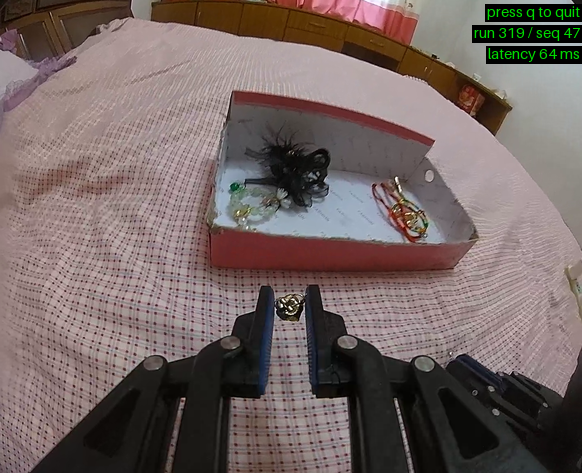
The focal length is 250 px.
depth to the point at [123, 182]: 8.3 inches
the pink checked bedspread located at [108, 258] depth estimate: 6.2 inches
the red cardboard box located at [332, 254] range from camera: 7.2 inches
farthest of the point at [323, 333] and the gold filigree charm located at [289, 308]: the gold filigree charm located at [289, 308]
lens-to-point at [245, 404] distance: 4.8 inches
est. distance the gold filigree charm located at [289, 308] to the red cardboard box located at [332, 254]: 2.9 inches
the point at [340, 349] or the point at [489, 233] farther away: the point at [489, 233]
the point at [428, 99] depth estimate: 32.7 inches
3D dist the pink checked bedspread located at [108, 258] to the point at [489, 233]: 18.6 inches
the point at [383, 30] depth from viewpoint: 67.7 inches
